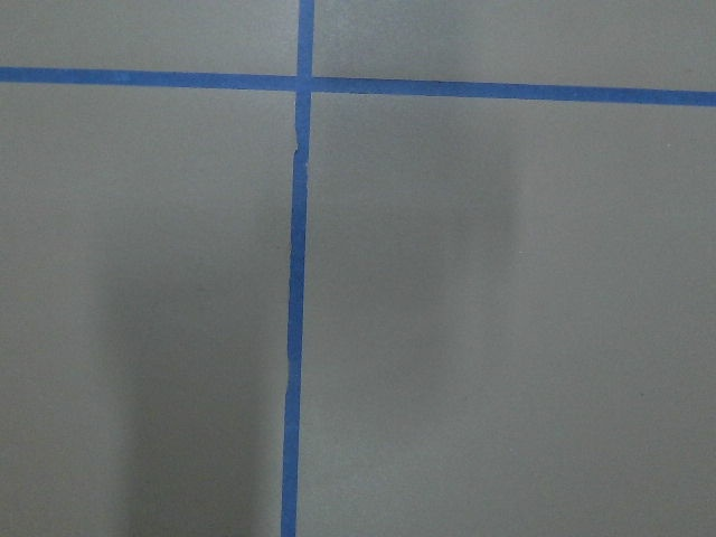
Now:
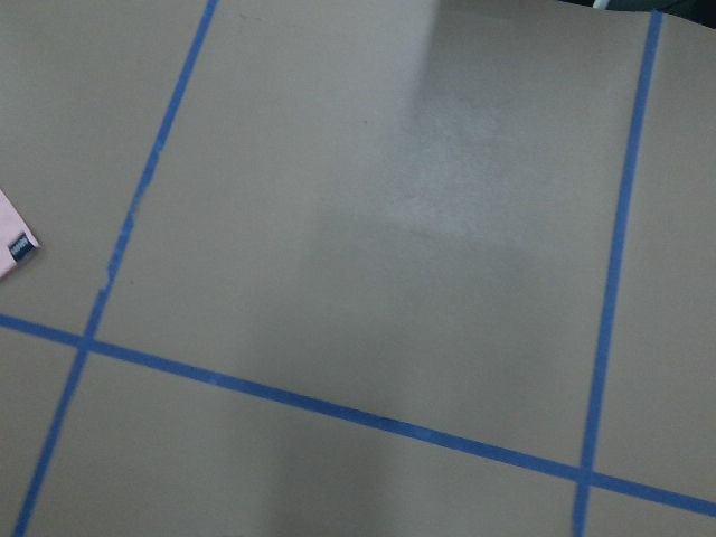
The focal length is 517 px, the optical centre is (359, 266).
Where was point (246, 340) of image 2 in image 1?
out of view
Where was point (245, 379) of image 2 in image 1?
out of view
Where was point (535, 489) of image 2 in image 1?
[211, 108]
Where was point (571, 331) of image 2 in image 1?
out of view
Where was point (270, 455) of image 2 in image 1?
out of view
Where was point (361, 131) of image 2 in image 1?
out of view
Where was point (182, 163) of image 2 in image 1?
out of view
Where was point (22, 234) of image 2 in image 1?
out of view
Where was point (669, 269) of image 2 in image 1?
out of view
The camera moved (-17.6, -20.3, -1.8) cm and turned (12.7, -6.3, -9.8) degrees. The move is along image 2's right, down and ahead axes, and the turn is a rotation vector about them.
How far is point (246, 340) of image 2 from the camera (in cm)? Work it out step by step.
Match in image 1: out of view, so can't triangulate
Estimated depth ≈ 42.4 cm
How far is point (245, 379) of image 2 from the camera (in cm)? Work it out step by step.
Match in image 1: out of view, so can't triangulate
Estimated depth ≈ 41.6 cm
